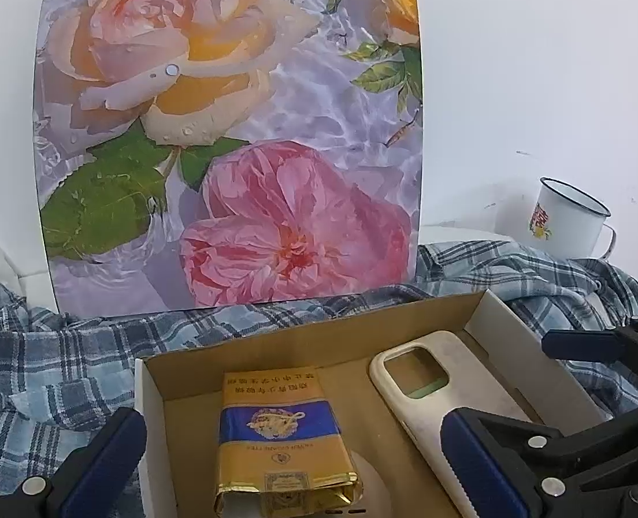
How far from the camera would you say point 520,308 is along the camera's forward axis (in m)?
0.248

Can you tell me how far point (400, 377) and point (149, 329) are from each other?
177 millimetres

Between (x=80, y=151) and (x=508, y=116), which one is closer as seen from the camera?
(x=80, y=151)

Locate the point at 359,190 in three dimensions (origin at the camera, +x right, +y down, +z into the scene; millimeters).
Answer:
(31, -52, 266)

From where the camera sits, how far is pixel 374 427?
0.601 feet

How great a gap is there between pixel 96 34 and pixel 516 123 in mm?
476

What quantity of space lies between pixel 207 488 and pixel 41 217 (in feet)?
0.717

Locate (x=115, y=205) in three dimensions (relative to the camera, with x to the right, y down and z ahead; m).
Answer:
(-0.141, -0.042, 0.218)

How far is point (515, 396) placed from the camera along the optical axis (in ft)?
0.687

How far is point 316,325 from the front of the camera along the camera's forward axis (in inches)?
7.76

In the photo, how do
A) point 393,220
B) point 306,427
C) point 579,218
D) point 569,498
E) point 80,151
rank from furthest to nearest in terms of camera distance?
point 579,218
point 393,220
point 80,151
point 306,427
point 569,498

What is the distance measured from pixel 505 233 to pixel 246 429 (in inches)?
19.53

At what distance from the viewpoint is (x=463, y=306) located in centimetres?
24.4

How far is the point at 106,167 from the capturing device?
0.210 m

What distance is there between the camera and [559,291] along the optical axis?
235mm

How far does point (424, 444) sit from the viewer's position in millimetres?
167

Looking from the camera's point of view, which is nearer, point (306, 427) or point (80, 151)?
point (306, 427)

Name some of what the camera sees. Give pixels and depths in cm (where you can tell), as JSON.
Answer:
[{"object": "cardboard box", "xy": [154, 437]}, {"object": "floral board", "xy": [232, 148], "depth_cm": 23.2}]
